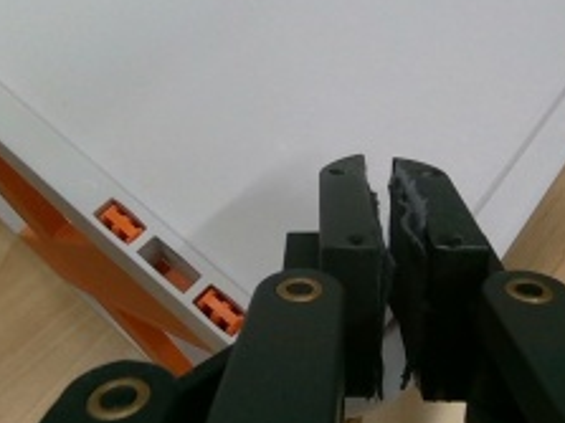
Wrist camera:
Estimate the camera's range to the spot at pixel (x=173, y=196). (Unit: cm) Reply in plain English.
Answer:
Around 11.2 cm.
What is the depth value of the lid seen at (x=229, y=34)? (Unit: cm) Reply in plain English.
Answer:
Around 13.5 cm.
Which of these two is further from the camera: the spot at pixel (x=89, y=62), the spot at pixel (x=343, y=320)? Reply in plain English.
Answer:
My answer is the spot at pixel (x=89, y=62).
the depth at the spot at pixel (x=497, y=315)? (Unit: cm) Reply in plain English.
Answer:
Depth: 6.7 cm.
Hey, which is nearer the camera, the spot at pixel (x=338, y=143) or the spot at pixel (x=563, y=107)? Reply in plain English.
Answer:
It's the spot at pixel (x=338, y=143).
